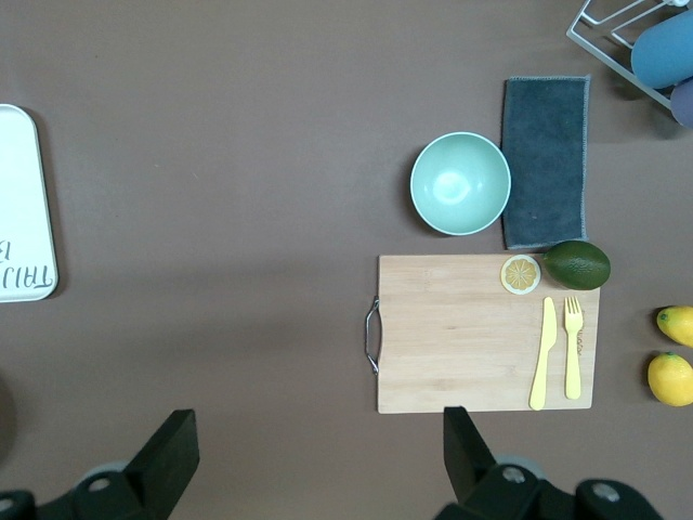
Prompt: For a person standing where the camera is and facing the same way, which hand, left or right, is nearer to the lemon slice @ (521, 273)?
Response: right

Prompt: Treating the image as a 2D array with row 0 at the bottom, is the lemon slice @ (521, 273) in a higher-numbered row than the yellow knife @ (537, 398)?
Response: yes

